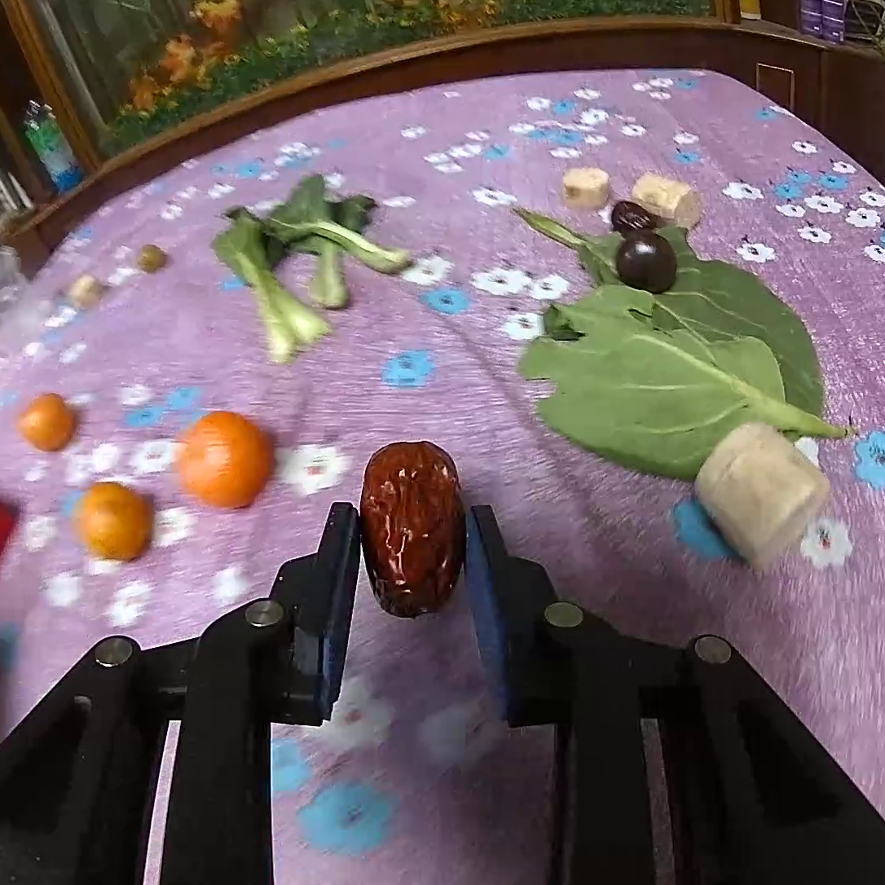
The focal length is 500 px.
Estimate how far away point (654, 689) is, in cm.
6.2
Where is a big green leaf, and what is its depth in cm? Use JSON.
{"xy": [673, 363], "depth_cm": 15.5}
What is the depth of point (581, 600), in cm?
12.5
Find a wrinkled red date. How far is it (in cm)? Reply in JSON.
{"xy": [411, 526], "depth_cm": 11.1}
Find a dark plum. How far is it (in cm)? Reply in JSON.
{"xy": [646, 259], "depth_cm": 19.0}
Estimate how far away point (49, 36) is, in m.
0.885
